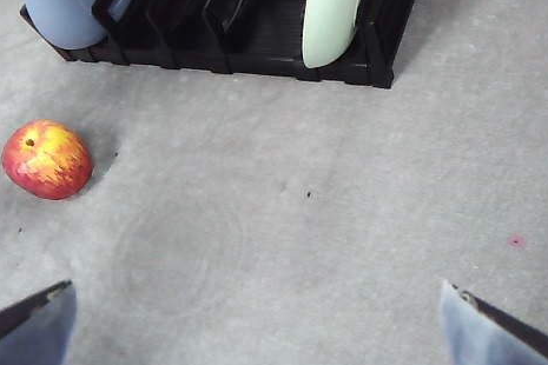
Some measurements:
(1) Write the position of the apple relative to the camera as x, y, z, in centimetres, using the axes x right, y down, z forward.
Solution: -20.4, -3.1, 48.1
